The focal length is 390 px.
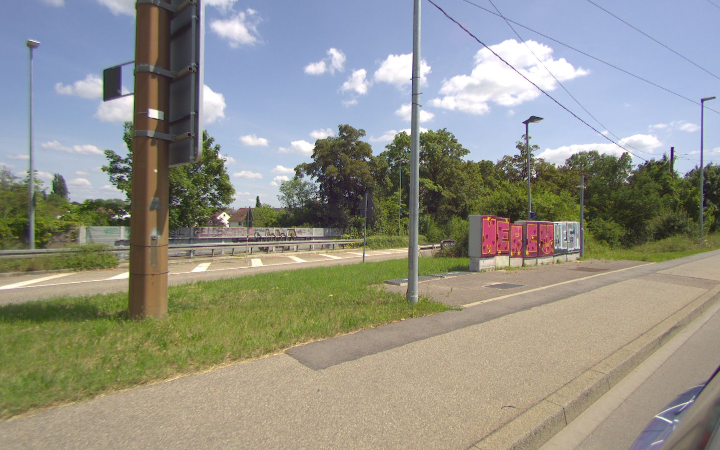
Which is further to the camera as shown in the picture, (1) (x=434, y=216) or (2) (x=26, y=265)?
(1) (x=434, y=216)

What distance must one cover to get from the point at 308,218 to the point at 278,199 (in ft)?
15.7

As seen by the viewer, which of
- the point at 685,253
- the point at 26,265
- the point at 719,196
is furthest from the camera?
the point at 719,196

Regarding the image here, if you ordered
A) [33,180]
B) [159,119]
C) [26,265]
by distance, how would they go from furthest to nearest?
[33,180], [26,265], [159,119]

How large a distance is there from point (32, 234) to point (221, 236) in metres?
8.95

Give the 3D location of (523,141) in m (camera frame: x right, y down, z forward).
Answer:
(14.28, -7.04, 34.32)

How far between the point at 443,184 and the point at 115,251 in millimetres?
37477

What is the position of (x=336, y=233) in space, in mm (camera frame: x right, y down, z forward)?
(-1917, 669, 31936)

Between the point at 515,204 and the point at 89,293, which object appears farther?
the point at 515,204

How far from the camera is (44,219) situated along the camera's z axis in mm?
16087

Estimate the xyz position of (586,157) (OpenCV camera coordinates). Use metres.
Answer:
(40.83, -11.74, 70.54)

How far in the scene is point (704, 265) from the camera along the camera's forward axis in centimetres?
1306

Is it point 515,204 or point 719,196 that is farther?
point 719,196

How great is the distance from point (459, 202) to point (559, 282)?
4035 cm

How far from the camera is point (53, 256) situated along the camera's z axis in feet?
50.4

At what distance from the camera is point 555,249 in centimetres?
1327

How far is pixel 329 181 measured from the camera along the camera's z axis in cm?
3283

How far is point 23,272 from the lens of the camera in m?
14.3

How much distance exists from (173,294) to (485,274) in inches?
281

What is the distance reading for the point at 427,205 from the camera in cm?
4761

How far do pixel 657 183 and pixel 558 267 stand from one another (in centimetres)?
3760

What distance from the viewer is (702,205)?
28123 mm

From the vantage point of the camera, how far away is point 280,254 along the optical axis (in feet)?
80.6
